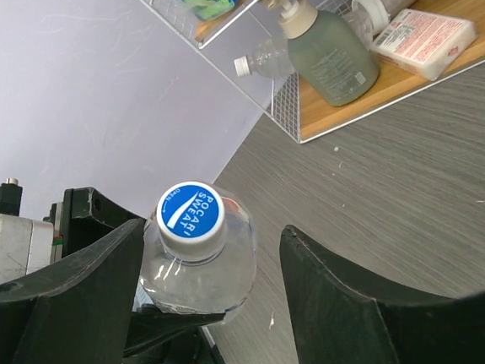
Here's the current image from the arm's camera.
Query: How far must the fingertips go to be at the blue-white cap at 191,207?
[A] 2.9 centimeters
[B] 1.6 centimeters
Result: [B] 1.6 centimeters
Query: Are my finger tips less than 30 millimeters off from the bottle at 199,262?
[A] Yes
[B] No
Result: [A] Yes
